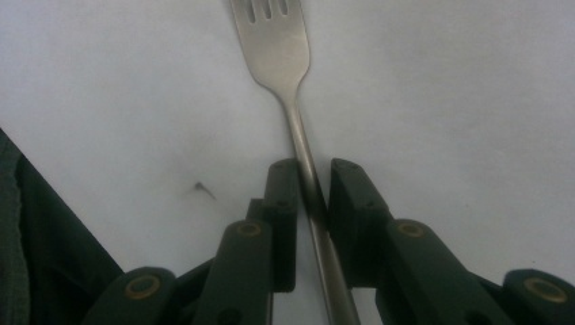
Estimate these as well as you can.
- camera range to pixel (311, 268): 10.4 centimetres.
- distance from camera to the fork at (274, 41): 10.7 centimetres.
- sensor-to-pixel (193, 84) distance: 11.0 centimetres.
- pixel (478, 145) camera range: 10.9 centimetres.
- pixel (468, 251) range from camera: 11.2 centimetres.
